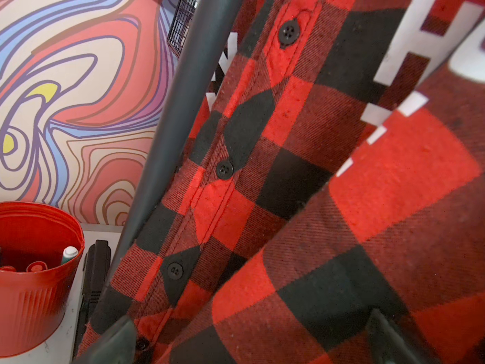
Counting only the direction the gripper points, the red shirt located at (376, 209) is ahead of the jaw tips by 0.012 m.
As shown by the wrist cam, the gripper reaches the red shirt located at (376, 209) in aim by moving up.
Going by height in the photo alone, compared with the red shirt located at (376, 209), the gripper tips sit lower.
